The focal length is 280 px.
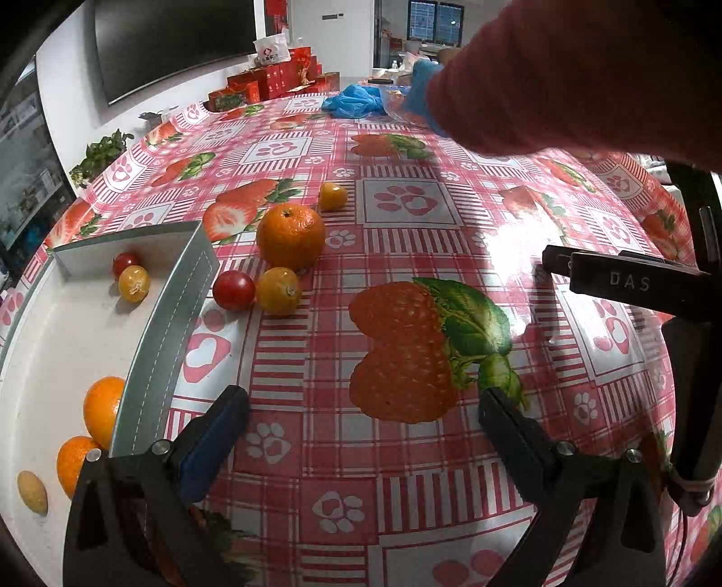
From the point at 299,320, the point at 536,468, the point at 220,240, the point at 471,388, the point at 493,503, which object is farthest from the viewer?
the point at 220,240

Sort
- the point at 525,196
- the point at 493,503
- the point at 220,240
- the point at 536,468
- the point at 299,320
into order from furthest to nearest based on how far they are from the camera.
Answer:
1. the point at 525,196
2. the point at 220,240
3. the point at 299,320
4. the point at 493,503
5. the point at 536,468

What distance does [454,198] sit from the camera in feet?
0.683

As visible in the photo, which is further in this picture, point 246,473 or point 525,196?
point 525,196

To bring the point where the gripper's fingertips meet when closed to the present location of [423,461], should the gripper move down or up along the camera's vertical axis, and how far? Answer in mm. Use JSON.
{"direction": "down", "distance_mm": 27}

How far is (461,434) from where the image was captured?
0.345 feet

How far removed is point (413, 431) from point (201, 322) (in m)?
0.123

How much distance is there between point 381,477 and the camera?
9.6 centimetres

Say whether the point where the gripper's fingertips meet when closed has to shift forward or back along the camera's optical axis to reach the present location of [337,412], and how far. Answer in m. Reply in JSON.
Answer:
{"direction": "back", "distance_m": 0.019}

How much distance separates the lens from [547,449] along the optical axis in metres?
0.062

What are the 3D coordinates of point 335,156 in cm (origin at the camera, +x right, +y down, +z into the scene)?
(-2.9, -15.5, 25.2)

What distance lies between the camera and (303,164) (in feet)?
0.790

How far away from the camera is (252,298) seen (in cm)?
13.7

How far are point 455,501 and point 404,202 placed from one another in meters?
0.196

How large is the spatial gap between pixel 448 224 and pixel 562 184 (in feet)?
0.718

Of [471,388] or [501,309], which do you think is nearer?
[471,388]

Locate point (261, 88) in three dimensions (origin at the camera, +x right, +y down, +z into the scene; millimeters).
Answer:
(-756, -1630, 1481)

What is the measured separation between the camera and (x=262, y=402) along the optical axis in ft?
0.371

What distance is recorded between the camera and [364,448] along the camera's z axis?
0.103 metres

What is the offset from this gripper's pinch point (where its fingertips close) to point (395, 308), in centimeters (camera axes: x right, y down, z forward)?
(1.7, -3.5, 1.3)

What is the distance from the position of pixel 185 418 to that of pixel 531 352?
178mm

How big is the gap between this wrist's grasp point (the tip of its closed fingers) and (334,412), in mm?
24

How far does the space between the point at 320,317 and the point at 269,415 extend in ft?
0.180

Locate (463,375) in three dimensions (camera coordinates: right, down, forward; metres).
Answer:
(0.046, 0.031, 0.121)

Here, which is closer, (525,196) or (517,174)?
(525,196)

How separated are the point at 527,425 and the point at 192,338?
159mm

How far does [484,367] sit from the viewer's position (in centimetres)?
12.3
